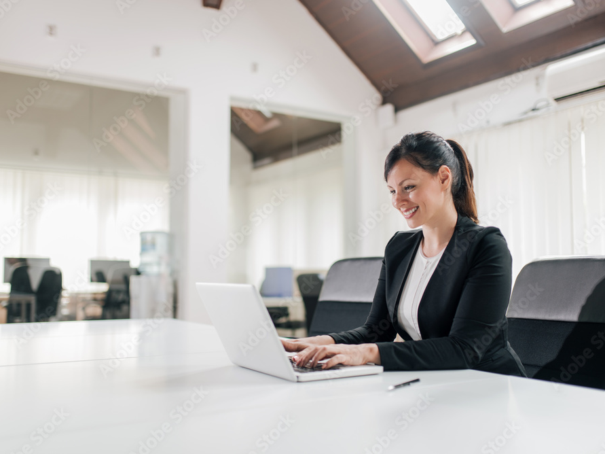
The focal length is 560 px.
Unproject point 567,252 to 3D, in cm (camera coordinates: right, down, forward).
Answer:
(204, 20, 430)

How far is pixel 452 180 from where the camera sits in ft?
5.64

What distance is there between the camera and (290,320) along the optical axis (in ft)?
18.1

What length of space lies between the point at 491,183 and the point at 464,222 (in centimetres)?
355

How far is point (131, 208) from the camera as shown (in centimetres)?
477

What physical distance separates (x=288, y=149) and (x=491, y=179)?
6.67 ft

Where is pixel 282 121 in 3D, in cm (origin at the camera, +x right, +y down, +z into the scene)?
(-20, -106, 567)

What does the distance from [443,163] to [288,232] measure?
402 cm

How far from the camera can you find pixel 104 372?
125cm

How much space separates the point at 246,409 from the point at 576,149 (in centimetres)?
416

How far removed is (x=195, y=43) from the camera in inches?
202

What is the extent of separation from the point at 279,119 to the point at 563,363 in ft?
14.5

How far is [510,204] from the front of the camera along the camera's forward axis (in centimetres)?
478

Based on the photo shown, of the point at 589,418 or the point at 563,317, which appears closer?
the point at 589,418

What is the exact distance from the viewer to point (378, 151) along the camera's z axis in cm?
615

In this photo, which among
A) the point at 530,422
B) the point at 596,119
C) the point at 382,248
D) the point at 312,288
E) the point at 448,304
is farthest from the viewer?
the point at 382,248

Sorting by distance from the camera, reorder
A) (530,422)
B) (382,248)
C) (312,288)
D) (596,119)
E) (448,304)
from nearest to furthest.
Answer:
(530,422), (448,304), (596,119), (312,288), (382,248)

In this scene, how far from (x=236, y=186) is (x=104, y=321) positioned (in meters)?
2.78

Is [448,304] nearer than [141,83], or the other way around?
[448,304]

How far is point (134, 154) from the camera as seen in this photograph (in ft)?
15.8

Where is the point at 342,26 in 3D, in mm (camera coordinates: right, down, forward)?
(405, -2028, 5670)

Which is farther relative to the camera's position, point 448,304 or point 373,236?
point 373,236

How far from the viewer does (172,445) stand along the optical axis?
0.71 metres
